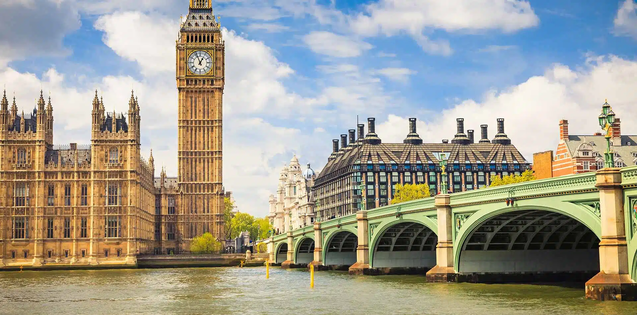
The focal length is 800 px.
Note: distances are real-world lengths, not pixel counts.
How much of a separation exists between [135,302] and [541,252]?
2908 centimetres

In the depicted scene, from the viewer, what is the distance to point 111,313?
1697 inches

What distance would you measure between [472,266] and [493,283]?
6.70 ft

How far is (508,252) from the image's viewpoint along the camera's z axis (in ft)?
190

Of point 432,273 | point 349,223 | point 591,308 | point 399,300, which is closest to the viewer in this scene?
point 591,308

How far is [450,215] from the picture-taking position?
2186 inches

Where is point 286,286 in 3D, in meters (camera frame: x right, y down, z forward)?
(-2.59, 10.40, 64.69)

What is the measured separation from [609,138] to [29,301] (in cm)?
3723

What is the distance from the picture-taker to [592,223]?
129 feet

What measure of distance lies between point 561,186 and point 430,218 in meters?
18.3

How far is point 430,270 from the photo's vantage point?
57.2 meters

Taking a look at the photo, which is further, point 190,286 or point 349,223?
point 349,223

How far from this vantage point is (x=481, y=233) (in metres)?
55.7

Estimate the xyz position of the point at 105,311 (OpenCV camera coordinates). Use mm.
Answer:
(-11792, 8566, 44344)

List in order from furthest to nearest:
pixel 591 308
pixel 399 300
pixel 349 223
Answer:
pixel 349 223 → pixel 399 300 → pixel 591 308

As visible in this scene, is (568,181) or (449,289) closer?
(568,181)

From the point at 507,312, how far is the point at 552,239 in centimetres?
2005

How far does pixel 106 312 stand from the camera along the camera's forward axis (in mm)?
43938

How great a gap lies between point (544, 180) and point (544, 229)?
45.6 feet

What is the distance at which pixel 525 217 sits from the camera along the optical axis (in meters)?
51.5

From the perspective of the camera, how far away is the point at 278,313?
42531 mm

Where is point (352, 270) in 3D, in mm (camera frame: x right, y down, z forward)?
(3263, 10783, 76062)

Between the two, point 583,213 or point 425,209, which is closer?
point 583,213
